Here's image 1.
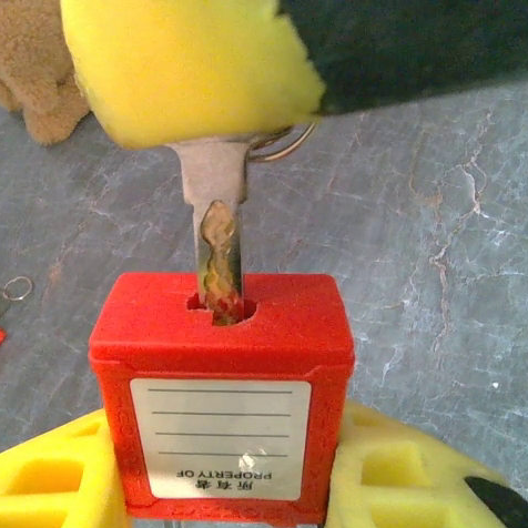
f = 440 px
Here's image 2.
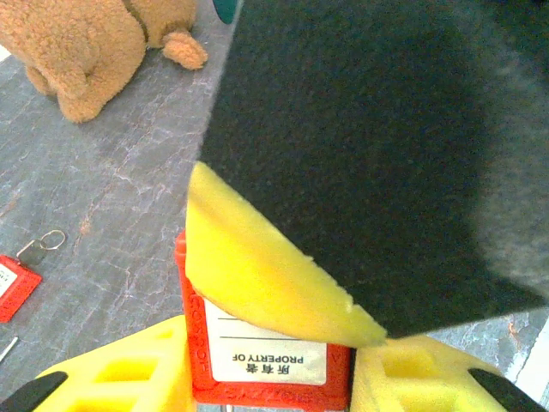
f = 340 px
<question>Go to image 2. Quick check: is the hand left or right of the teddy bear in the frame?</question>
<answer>right</answer>
